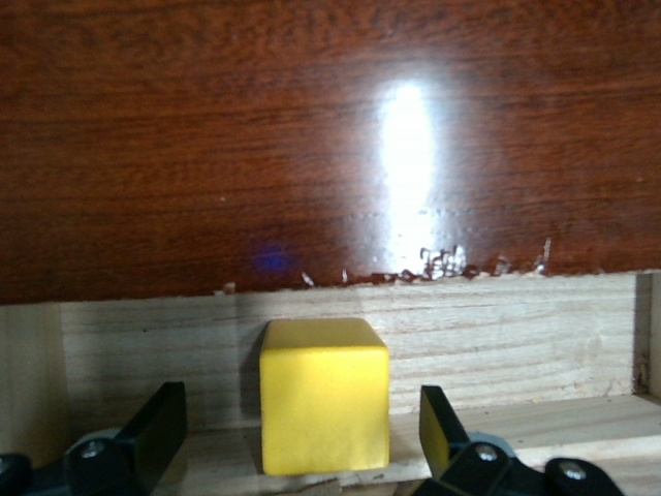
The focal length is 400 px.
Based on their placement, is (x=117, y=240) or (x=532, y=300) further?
(x=532, y=300)

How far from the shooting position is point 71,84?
100mm

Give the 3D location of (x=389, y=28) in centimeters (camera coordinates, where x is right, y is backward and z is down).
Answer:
(1.5, -10.7, -6.0)

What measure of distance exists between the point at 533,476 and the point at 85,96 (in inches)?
5.91

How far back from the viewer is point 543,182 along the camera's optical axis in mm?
113

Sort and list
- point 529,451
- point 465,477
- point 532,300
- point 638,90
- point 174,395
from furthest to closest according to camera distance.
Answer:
point 532,300
point 529,451
point 174,395
point 638,90
point 465,477

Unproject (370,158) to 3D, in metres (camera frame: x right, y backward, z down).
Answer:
(0.010, -0.108, -0.025)

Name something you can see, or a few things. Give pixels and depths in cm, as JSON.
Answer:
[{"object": "block", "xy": [323, 396], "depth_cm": 15.0}]

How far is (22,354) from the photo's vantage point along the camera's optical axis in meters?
0.160

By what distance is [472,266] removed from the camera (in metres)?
0.112

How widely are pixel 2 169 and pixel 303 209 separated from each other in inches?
2.99

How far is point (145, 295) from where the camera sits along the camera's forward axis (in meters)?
0.104

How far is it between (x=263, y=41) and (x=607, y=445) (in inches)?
8.41

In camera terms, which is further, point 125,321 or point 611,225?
point 125,321

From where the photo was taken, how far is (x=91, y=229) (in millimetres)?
102

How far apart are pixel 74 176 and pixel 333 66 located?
0.073m

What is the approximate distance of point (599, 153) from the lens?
115 millimetres

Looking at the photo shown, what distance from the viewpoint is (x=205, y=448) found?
0.178 metres
